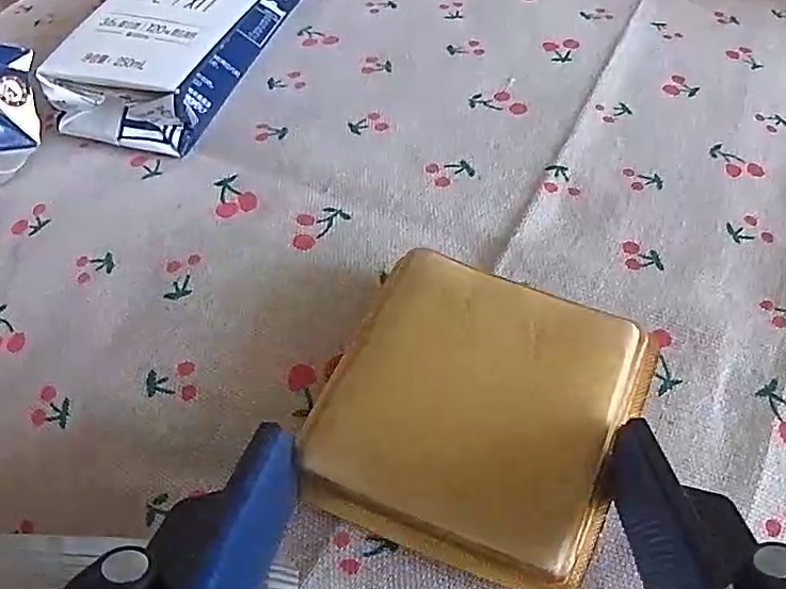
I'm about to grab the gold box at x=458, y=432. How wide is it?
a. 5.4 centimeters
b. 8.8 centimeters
a. 5.4 centimeters
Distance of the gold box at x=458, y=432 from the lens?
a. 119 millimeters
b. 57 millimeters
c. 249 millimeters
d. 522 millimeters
a. 119 millimeters
